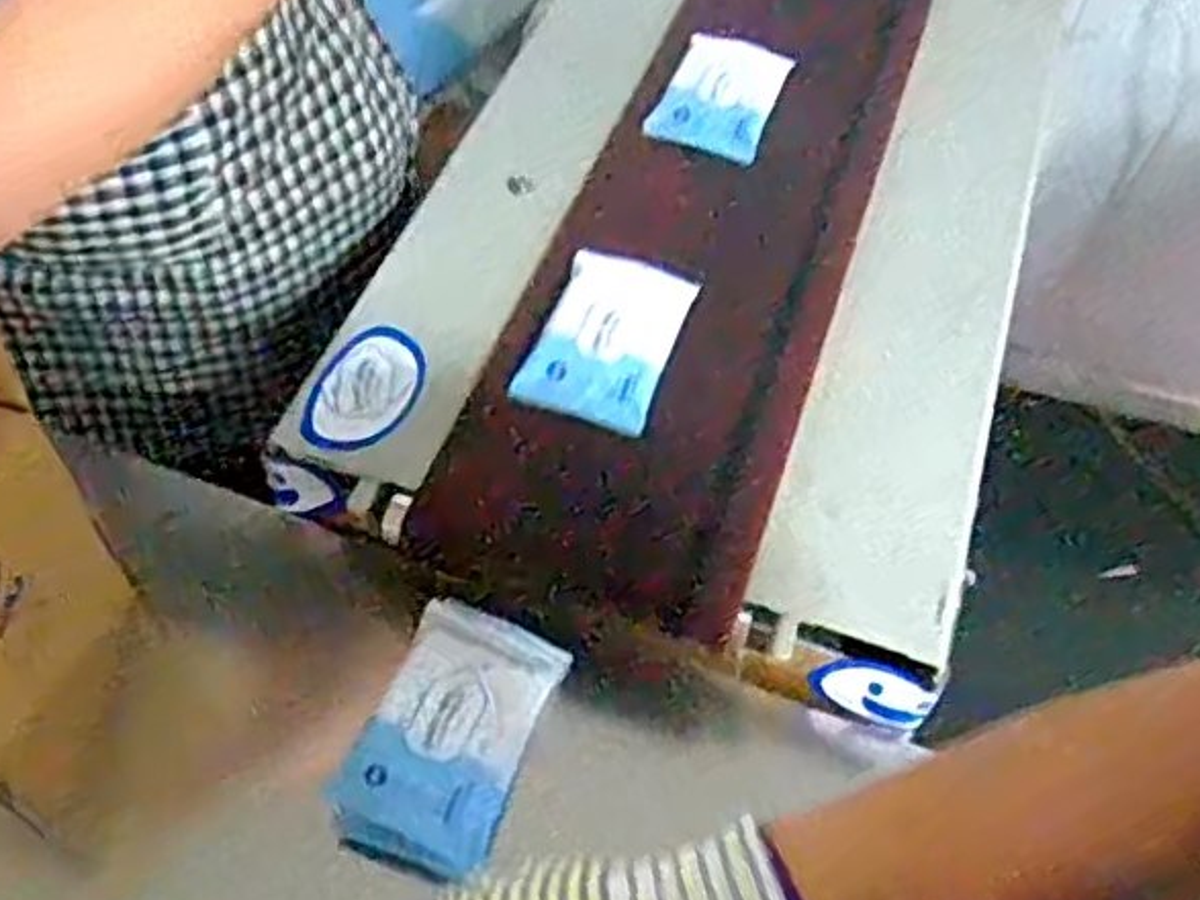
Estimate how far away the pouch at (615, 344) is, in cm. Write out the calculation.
Edges: (633, 258), (569, 417)
Real size ≈ 11.1 cm
Apparent size = √((633 - 569)² + (417 - 258)²) = 171 px
Focal length ≈ 1160 px
Distance = focal length · real size / apparent size = 1160 · 11.1 / 171 = 75.3 cm
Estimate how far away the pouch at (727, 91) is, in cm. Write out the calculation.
Edges: (741, 39), (694, 150)
Real size ≈ 9.7 cm
Apparent size = √((741 - 694)² + (150 - 39)²) = 121 px
Distance = focal length · real size / apparent size = 1160 · 9.7 / 121 = 93.0 cm
